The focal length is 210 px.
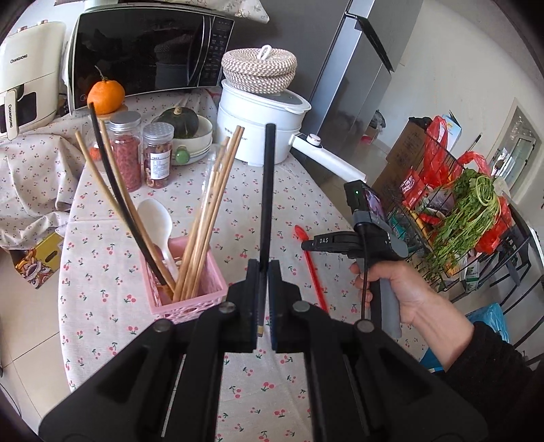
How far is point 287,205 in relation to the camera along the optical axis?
0.46 m

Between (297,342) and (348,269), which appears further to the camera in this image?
(348,269)

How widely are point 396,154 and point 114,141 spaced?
1.23 meters

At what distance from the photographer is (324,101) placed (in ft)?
1.84

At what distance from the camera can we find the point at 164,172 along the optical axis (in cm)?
36.2

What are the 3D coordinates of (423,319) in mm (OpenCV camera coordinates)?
(201, 132, 179)

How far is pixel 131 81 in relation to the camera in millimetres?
368

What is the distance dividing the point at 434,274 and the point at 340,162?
0.34 metres

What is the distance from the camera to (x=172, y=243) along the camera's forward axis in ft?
0.67

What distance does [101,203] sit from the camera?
1.007 ft

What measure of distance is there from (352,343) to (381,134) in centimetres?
294.2

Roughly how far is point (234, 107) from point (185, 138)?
12.8 centimetres

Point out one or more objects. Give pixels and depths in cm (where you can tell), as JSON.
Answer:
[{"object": "pink holder basket", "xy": [198, 301], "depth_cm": 17.1}, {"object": "squash", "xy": [180, 122], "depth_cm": 39.5}, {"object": "black chopstick", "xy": [267, 190]}, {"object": "wire rack", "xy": [415, 225]}, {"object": "white electric pot", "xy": [258, 112], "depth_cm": 41.3}, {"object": "red spoon", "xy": [311, 269], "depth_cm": 35.3}]

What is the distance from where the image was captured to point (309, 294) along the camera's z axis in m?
0.32

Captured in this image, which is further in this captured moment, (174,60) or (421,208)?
(174,60)

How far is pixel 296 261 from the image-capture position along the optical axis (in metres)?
0.36

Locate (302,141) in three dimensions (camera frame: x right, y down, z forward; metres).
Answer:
(0.096, -0.175, 0.480)

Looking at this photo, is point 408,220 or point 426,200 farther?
point 408,220
